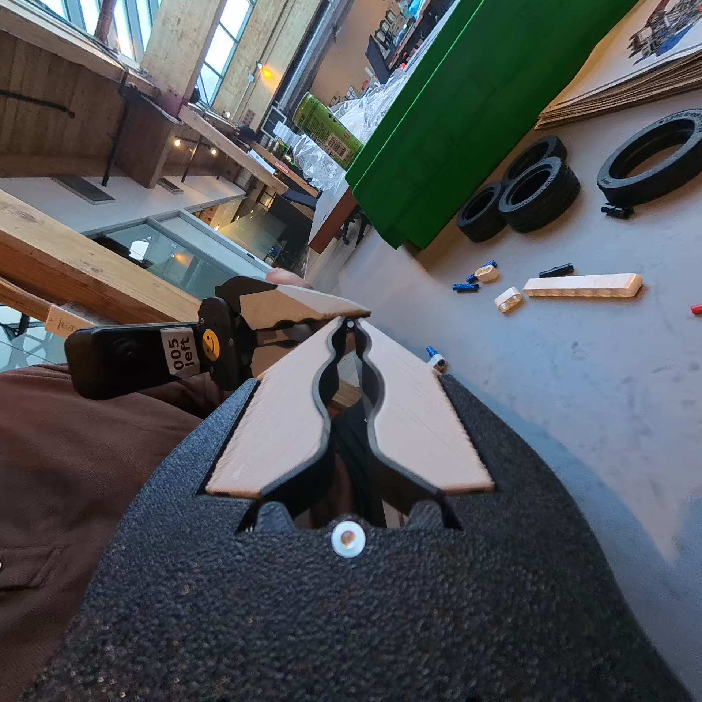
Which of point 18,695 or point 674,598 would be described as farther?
point 18,695

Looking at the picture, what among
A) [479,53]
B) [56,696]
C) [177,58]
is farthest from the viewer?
[177,58]

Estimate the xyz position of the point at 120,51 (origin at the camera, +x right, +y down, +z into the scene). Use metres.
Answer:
(-2.883, -3.758, 3.689)

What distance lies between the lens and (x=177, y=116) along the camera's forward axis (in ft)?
13.57

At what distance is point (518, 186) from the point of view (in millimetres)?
212

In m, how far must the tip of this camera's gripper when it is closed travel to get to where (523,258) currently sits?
0.14

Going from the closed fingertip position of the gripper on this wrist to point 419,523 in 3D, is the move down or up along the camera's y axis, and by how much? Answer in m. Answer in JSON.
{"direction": "down", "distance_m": 0.048}

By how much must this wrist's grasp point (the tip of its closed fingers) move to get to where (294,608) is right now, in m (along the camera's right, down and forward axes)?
(-0.008, 0.052, -0.109)

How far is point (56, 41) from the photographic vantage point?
8.453 ft

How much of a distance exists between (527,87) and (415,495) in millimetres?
353

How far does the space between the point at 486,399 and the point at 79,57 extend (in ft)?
15.51

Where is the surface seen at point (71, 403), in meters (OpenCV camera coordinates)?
(-0.298, 0.056, 0.314)

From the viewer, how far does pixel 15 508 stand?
23.3cm

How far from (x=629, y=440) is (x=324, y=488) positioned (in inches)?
4.48

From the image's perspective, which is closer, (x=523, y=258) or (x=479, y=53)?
(x=523, y=258)

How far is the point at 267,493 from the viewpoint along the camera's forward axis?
0.06m

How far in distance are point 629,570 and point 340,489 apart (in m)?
0.27

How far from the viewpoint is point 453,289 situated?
0.791ft

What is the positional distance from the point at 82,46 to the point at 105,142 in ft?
4.47

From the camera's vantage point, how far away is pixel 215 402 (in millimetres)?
418

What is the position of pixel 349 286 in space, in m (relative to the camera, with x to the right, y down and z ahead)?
(-0.002, -0.113, 0.515)

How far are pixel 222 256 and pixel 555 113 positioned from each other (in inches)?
202.42

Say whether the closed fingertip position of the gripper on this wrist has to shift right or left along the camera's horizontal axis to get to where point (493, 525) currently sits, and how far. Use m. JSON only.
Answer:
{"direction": "right", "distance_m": 0.028}

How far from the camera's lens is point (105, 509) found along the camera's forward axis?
0.832 feet

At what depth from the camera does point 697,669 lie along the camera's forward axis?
0.247 feet

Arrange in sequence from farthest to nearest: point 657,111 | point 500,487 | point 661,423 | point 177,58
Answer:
point 177,58 > point 657,111 > point 661,423 > point 500,487
